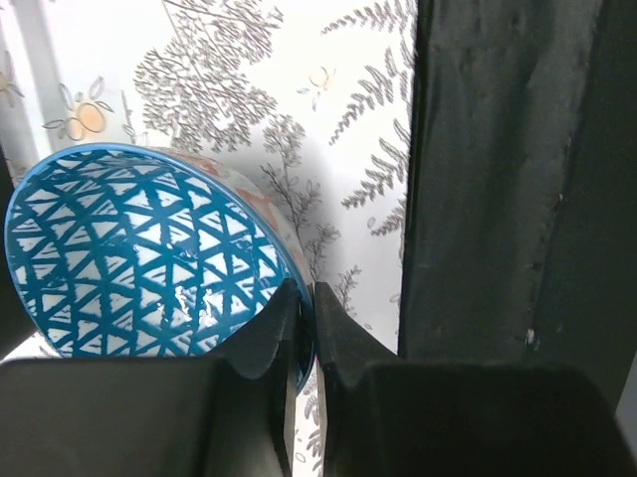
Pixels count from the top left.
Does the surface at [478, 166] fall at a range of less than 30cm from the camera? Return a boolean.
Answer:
True
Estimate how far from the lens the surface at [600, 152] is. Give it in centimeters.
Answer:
Somewhere near 16.4cm.
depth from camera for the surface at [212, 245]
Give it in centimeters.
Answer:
About 17.2cm.
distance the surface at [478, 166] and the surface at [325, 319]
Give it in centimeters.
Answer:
I'd say 11.0cm.
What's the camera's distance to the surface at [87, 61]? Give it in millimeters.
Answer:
Estimated at 161mm.
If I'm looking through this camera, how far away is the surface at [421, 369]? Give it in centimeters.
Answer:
Roughly 3.3cm from the viewpoint.
